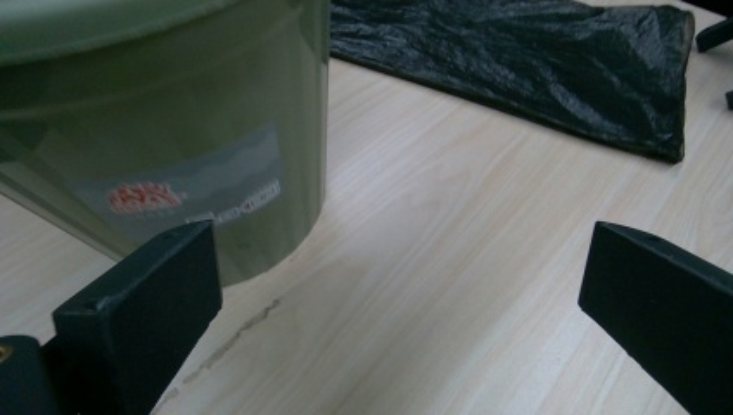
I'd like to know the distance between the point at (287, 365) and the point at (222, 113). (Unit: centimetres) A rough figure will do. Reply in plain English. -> I'd say 16 centimetres.
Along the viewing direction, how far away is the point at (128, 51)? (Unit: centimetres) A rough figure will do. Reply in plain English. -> About 10 centimetres.
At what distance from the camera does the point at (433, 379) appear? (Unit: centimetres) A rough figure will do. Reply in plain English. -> I'd estimate 22 centimetres.
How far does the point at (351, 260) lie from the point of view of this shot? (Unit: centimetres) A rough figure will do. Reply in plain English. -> Approximately 26 centimetres.
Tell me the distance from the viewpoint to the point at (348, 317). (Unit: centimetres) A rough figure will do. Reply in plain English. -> Estimated at 24 centimetres.
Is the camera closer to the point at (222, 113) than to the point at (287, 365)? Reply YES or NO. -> YES.
